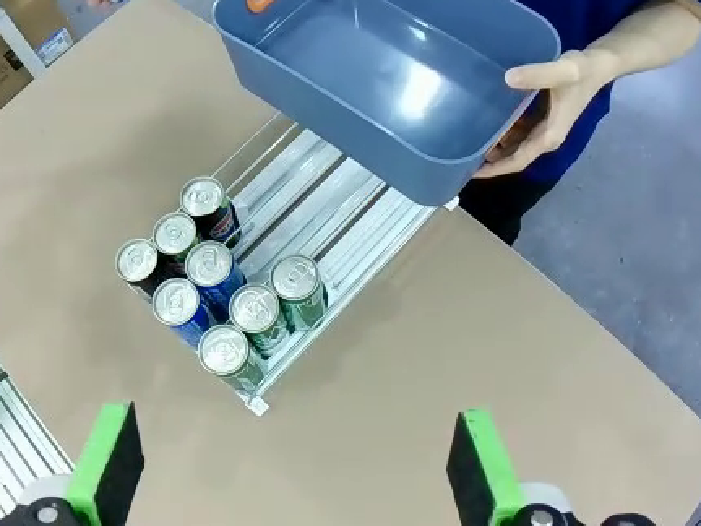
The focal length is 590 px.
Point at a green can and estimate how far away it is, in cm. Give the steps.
Position in the image: (299, 288)
Opposite edges: (281, 299), (323, 282)
Apparent size = √((323 - 281)² + (299 - 282)²) = 45 px
Real size ≈ 4.6 cm
Distance from the camera = focal length · real size / apparent size = 590 · 4.6 / 45 = 60.3 cm
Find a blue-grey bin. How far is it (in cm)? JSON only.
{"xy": [361, 36], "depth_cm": 59.4}
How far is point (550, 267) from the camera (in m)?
1.602
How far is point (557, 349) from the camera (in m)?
0.674
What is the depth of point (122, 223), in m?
0.816
